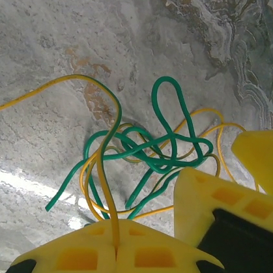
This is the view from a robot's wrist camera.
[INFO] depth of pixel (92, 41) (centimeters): 13.5
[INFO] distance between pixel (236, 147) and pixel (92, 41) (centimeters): 10.9
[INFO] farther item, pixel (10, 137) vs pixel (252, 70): pixel (252, 70)
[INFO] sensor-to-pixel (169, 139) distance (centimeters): 17.7
